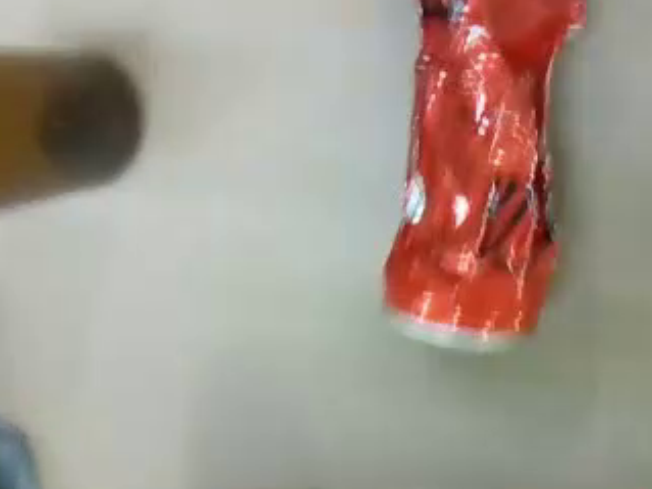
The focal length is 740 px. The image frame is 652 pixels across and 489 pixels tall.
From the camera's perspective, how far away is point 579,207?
0.805 feet

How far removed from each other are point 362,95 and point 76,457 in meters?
0.207

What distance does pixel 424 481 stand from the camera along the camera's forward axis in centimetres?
27.8

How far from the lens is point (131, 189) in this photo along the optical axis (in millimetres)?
288

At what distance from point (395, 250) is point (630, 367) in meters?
0.099

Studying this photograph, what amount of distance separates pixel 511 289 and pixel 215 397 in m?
0.138

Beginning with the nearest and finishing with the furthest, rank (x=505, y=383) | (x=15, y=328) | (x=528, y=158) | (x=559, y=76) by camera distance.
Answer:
(x=528, y=158), (x=559, y=76), (x=505, y=383), (x=15, y=328)

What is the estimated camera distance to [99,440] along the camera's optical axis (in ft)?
1.032

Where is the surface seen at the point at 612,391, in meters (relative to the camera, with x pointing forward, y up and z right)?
(0.253, -0.053, 0.104)

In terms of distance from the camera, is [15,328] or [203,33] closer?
[203,33]

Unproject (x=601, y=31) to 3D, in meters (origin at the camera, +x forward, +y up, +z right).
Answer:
(0.233, 0.074, 0.092)

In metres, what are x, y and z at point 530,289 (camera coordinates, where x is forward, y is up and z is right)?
(0.216, -0.013, 0.061)

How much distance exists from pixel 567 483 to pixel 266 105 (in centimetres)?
18.3

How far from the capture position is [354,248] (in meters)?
0.269

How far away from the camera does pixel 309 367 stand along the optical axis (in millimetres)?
281

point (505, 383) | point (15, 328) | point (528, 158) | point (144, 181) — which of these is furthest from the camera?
point (15, 328)

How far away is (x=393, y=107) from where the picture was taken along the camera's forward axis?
256 mm

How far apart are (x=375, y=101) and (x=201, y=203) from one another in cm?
7.7

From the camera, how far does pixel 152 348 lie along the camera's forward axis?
0.977 feet

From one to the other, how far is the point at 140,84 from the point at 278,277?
9.3 cm

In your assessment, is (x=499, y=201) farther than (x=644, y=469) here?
No

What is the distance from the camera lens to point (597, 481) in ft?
0.852

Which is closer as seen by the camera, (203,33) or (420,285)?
(420,285)
